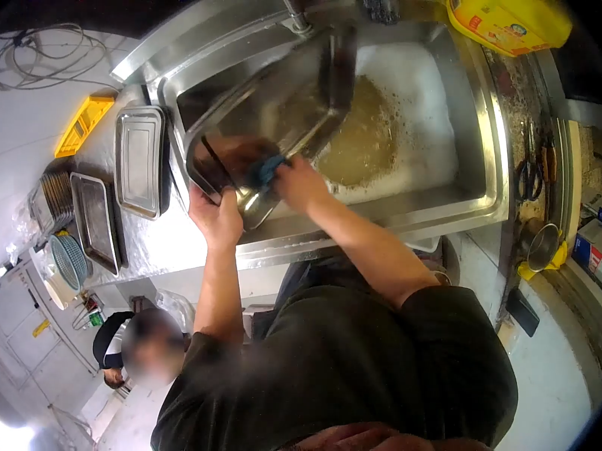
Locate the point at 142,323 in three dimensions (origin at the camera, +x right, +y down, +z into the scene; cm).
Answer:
(-151.1, 93.6, 169.6)

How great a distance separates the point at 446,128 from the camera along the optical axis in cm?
51.1

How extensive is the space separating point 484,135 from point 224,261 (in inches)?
22.54

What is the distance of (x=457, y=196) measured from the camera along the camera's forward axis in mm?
594

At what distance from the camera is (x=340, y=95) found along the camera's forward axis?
18.80 inches

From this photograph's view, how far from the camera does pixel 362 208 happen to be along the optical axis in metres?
0.63

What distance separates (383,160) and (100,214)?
998 mm

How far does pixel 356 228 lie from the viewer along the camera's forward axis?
1.190ft

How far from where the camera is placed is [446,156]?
546mm

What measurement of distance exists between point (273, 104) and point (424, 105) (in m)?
0.47

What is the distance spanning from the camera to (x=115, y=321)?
1.47 m

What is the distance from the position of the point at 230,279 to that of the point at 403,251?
0.28 m

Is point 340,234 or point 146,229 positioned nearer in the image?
point 340,234

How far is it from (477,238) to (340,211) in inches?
29.03

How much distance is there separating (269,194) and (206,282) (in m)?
0.21

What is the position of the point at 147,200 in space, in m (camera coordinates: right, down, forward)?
(-0.422, -0.073, 0.540)

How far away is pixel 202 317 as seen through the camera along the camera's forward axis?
343mm

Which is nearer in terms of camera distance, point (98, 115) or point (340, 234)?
point (340, 234)

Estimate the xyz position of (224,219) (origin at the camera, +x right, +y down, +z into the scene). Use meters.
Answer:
(-0.104, -0.009, 0.307)

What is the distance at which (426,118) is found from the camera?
514mm
